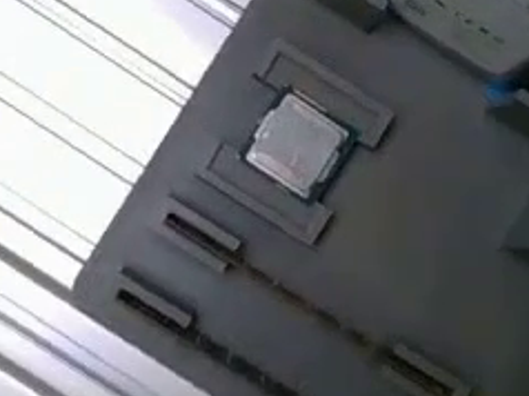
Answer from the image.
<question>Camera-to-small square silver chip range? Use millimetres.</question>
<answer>approx. 354 mm</answer>
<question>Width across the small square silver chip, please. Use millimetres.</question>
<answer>approx. 36 mm</answer>
